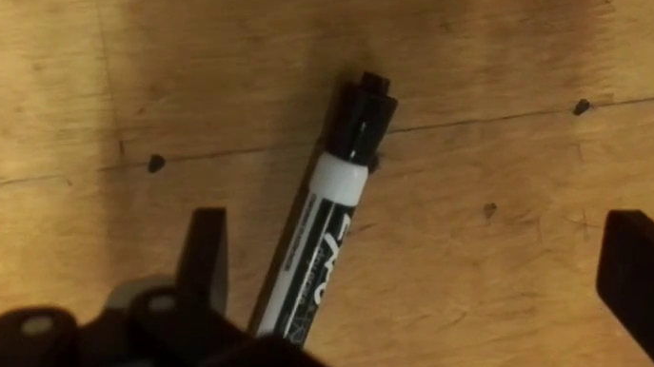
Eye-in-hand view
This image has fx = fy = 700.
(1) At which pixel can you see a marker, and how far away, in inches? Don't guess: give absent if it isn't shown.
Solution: (x=327, y=214), 9 in
